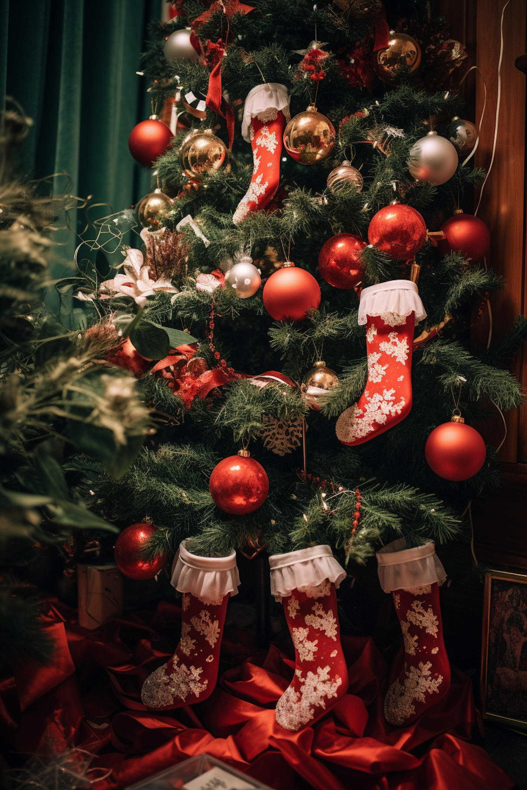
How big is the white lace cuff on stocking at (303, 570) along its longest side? roughly 9 centimetres
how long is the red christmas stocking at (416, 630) roughly 24 centimetres
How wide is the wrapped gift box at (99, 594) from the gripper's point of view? roughly 7 centimetres
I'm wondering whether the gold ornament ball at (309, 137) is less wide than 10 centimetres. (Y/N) Y
